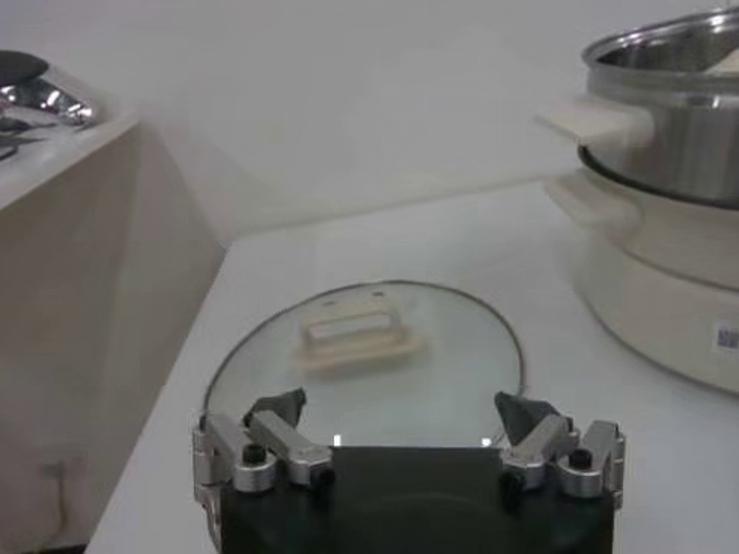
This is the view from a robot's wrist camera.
pixel (637,53) camera range	413 mm
pixel (288,285) camera range	606 mm
pixel (676,497) camera range	293 mm
pixel (119,455) camera range	1005 mm
pixel (434,202) camera range	720 mm
pixel (395,246) camera range	633 mm
distance from pixel (119,455) to pixel (288,285)	668 mm
depth of pixel (568,226)	590 mm
